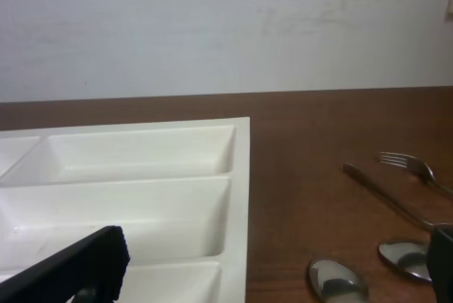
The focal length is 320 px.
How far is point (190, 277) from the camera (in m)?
0.232
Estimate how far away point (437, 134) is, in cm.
46.7
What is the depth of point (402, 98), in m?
0.578
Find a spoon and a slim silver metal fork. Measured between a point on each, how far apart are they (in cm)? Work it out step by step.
Spoon: at (339, 286), depth ≈ 26.3 cm
Slim silver metal fork: at (398, 160), depth ≈ 41.2 cm
Gap in the image plane ≈ 14.1 cm
Depth gap = 41.2 − 26.3 = 14.9 cm
Total distance = √(gap in the image plane² + depth gap²) = √(14.1² + 14.9²) = 20.5 cm
